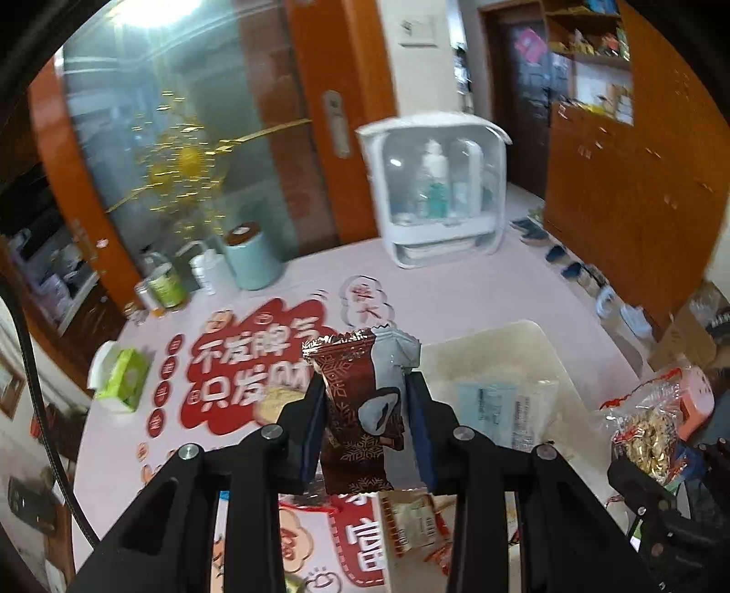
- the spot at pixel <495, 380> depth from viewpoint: 14.3 in
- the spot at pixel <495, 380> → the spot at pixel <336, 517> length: 11.2 in
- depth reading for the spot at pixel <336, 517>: 10.6 in
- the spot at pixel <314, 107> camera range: 18.9 in
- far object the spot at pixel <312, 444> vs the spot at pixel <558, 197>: The spot at pixel <558, 197>
